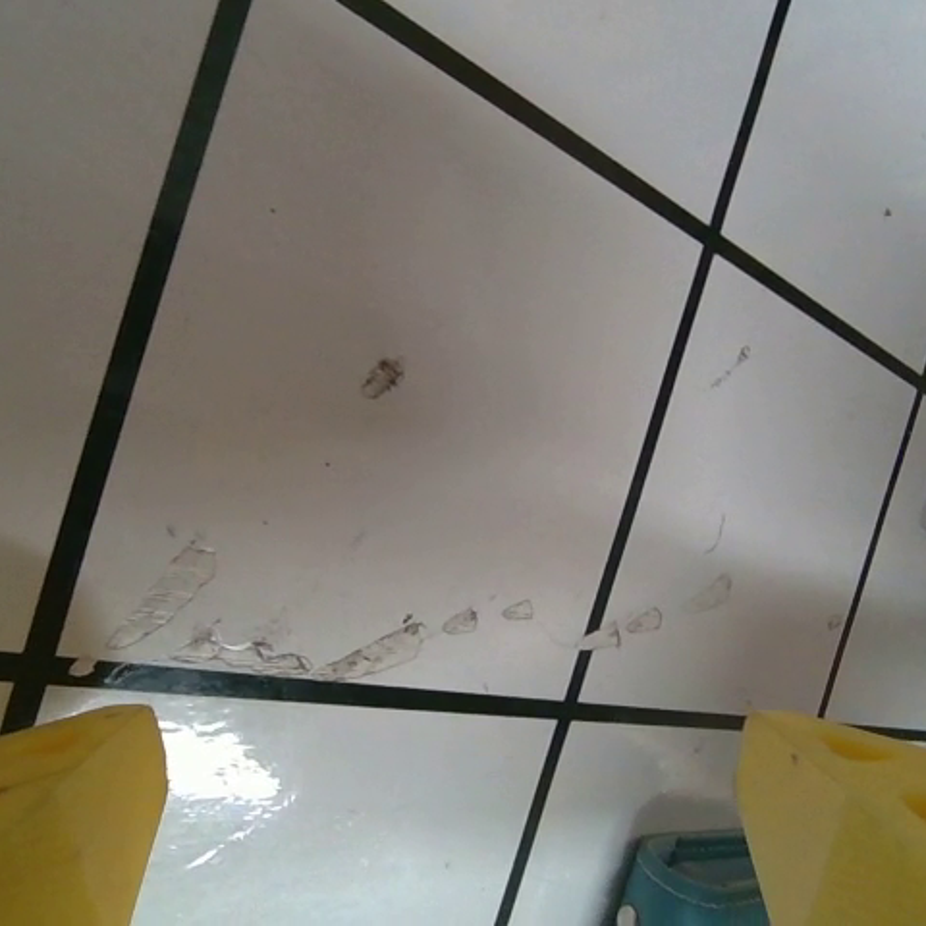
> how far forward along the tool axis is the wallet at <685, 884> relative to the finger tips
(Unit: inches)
1.6 inches.
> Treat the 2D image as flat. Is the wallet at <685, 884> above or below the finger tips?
Below.
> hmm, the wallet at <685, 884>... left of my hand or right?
Right.
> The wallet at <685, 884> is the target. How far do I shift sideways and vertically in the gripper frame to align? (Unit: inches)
2.1 inches right and 3.3 inches down.
